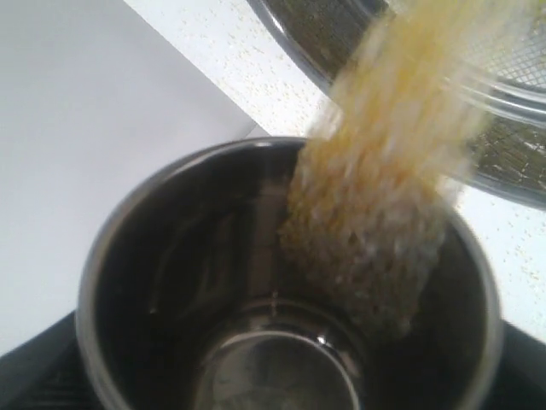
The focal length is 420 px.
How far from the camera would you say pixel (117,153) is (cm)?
77.5 centimetres
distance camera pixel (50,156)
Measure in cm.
73.6 centimetres
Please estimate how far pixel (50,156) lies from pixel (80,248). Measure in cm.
16.7 centimetres
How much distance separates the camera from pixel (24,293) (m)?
0.714 metres
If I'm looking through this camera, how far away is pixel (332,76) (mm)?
184 millimetres
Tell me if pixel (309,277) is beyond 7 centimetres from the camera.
Yes
